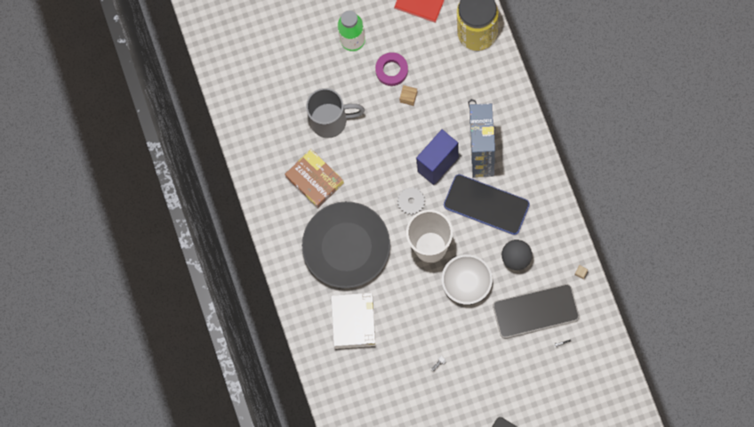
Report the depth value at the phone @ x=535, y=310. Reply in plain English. I'd estimate 3.62 meters.
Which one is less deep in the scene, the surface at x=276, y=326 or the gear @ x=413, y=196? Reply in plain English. The gear @ x=413, y=196 is in front.
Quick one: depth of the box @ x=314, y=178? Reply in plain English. Looks like 3.69 meters.
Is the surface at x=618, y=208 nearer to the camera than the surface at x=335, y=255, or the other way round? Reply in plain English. That would be the surface at x=335, y=255.
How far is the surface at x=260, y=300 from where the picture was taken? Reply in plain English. I'd say 4.34 meters.
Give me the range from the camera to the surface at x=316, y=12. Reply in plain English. 3.79 meters from the camera.
